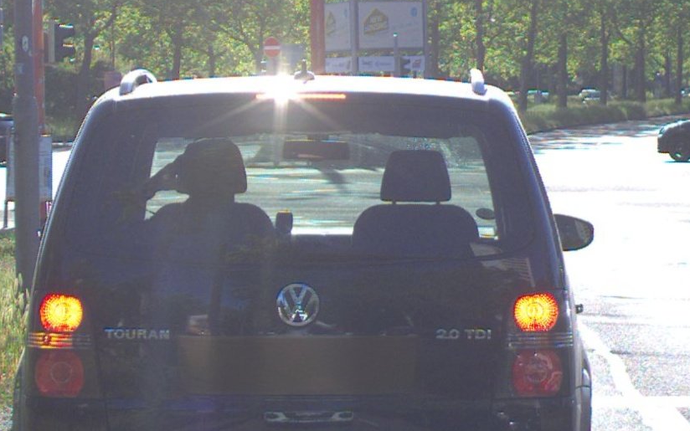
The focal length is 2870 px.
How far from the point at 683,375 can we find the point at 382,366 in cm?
880

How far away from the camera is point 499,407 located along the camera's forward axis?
26.2 feet

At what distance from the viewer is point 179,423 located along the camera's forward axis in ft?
26.6

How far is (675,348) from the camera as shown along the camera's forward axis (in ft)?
61.2

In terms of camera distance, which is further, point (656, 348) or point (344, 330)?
point (656, 348)

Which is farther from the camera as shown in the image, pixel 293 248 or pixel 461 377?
pixel 293 248

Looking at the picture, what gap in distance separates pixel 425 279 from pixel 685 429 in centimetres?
610

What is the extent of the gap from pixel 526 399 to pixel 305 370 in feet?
2.05

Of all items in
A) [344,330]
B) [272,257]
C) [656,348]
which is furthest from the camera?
[656,348]

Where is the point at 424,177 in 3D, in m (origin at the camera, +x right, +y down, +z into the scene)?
(0.22, -0.10, 8.05)

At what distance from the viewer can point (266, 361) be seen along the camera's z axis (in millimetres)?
8035

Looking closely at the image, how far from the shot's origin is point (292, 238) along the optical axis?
32.4ft

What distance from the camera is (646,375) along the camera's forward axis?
55.1 ft

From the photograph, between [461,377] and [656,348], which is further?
[656,348]

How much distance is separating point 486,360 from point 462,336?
0.37 ft

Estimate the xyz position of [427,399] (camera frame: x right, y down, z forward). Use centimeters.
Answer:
(23, 51, 797)

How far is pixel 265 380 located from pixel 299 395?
105 millimetres

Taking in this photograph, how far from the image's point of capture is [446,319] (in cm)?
793

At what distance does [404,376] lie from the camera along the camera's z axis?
319 inches

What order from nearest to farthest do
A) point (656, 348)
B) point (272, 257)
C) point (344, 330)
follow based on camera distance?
point (344, 330) → point (272, 257) → point (656, 348)

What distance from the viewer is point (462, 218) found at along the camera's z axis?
804 centimetres

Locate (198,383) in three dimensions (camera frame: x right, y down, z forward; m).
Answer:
(-0.41, 0.47, 8.05)

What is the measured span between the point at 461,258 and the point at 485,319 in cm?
19
